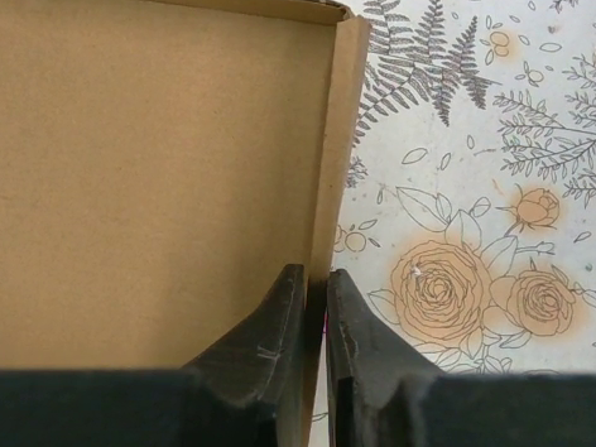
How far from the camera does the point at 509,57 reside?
0.247 m

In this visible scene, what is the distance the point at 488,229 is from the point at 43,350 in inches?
6.71

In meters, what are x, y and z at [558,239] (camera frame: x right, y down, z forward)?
(0.108, 0.007, 0.221)

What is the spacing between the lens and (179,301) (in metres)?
0.173

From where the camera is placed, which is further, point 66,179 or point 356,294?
point 66,179

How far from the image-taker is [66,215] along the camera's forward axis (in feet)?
0.563

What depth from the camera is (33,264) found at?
176 mm

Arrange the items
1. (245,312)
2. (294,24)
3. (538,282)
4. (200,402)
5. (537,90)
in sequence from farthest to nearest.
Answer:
(537,90), (538,282), (245,312), (294,24), (200,402)

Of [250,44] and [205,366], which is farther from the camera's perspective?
[250,44]

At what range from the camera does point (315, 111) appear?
155mm

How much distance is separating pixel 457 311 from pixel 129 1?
0.514 feet

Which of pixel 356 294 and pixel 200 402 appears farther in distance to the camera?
pixel 356 294

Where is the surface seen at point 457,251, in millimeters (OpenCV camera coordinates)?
(64, 11, 218)

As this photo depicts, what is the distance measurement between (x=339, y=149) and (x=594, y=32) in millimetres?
197

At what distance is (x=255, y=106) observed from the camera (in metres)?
0.157

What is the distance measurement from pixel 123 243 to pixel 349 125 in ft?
0.275

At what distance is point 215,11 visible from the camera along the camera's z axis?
153 mm

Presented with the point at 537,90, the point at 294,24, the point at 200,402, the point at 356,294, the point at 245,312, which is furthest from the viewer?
the point at 537,90

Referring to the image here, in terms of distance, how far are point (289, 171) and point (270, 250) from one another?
25 millimetres

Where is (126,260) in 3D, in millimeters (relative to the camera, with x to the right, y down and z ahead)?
(-53, 12, 172)

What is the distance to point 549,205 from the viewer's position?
22.6 centimetres

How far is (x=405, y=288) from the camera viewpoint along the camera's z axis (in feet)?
0.697

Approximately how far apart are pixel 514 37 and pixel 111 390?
0.264 metres
